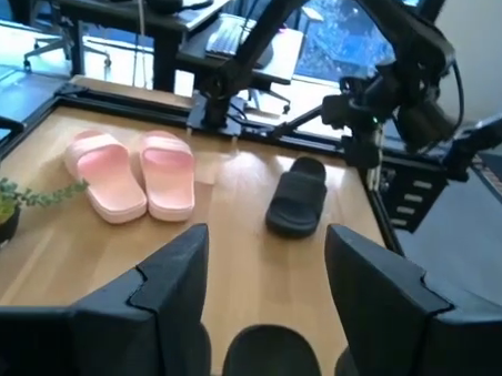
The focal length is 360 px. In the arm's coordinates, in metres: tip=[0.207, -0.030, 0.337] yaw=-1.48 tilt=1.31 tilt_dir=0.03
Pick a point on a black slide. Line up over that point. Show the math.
Black slide: pixel (265, 352)
Spot straight below the gripper: below the image
Offset right in the image: about 0.050 m
Offset up in the image: about 0.070 m
Image right, in the arm's axes = (cos(yaw), sin(yaw)) = (cos(-1.48), sin(-1.48)) = (0.091, -0.996)
Image up, in the arm's axes = (-sin(yaw), cos(yaw)) = (0.996, 0.091)
Move = offset right * image right + offset up * image up = 0.050 * (0.091, -0.996) + 0.070 * (0.996, 0.091) = (0.074, -0.043) m
Target = tip + move = (0.207, -0.030) + (0.074, -0.043) = (0.281, -0.073) m
Length of the move = sqrt(0.074^2 + (-0.043)^2) = 0.086 m
Lined up before the move (within 0.02 m)? 0.086 >= 0.02, so no
